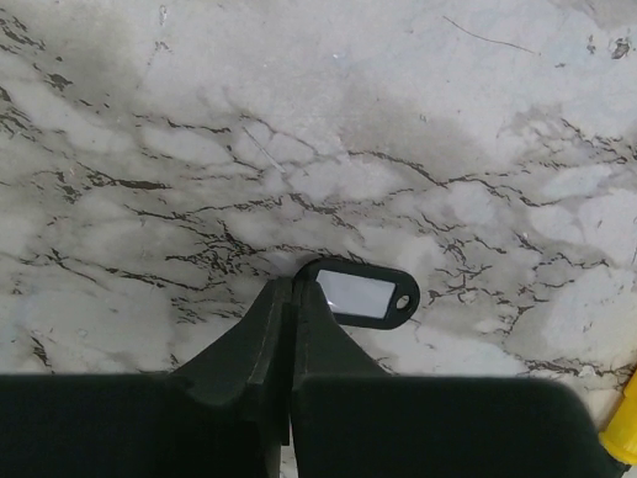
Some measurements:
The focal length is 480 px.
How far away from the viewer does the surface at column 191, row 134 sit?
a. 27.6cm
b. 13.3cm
b.
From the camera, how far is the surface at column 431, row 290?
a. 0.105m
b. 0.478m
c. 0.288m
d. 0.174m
d.
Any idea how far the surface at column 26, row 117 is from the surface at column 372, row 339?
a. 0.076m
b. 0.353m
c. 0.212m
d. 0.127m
d.
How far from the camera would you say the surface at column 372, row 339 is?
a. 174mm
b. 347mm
a.
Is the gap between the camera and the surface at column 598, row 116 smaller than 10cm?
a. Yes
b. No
b.
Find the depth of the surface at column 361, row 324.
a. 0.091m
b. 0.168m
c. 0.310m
b.
